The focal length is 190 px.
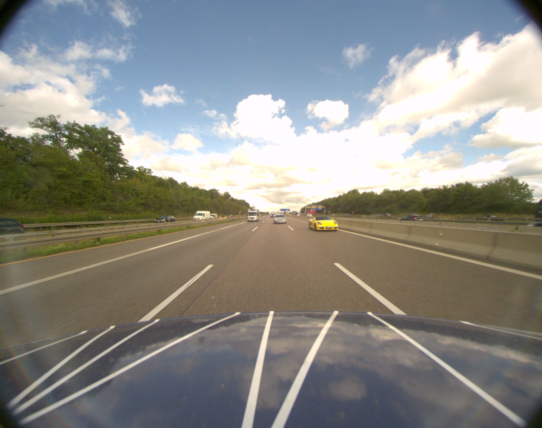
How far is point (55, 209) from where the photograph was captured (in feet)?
75.9

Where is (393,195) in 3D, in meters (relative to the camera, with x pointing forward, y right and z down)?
(79.83, 51.07, -8.49)

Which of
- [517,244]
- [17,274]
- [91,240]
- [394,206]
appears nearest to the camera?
[517,244]

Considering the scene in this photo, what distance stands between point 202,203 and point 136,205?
35.3 m

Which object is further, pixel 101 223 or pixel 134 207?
pixel 134 207

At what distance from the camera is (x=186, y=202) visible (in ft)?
191

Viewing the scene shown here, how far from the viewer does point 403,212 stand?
2772 inches

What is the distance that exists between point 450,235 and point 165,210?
50.4 metres

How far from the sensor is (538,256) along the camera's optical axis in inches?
184

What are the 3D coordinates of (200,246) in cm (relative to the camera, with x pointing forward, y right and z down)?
(1039, -394, 163)

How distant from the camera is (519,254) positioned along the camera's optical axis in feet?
16.5

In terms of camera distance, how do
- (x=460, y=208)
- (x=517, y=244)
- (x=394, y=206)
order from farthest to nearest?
1. (x=394, y=206)
2. (x=460, y=208)
3. (x=517, y=244)

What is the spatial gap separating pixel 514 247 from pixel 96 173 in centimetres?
4557

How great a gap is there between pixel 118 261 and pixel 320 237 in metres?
10.2

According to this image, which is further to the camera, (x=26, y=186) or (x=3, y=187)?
(x=26, y=186)

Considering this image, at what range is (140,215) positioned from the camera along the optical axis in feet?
118

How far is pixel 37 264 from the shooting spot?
7.25 m

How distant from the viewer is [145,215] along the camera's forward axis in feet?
116

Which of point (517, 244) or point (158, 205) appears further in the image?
point (158, 205)

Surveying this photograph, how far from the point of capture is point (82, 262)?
7298 mm

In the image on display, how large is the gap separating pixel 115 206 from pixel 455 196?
246 feet

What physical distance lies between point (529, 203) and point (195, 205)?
266ft

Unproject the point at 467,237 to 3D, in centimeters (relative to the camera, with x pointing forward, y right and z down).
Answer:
(639, 657, 73)
